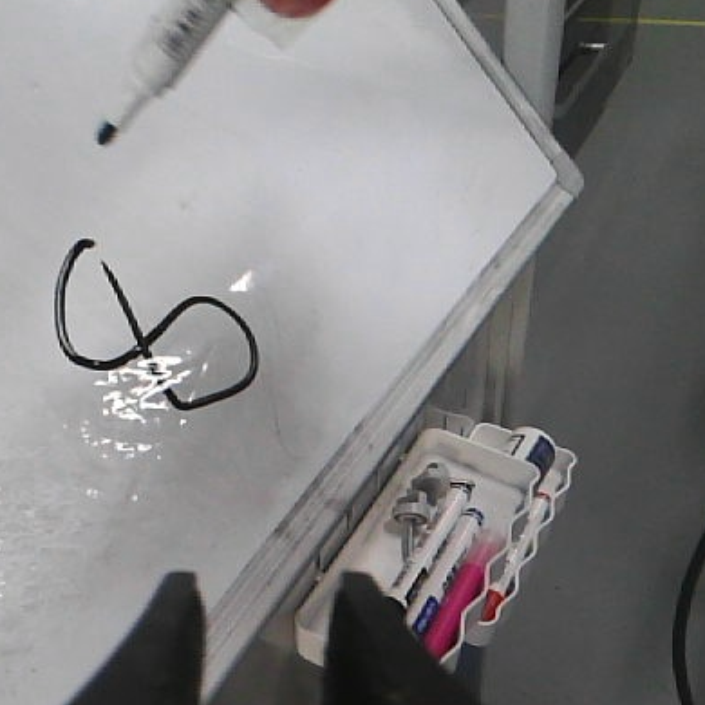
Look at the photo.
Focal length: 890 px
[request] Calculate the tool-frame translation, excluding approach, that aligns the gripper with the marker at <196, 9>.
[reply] left by 1.6 cm / up by 8.1 cm
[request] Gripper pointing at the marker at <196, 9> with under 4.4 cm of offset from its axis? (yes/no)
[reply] no
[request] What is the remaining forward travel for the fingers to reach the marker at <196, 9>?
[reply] 16.2 cm
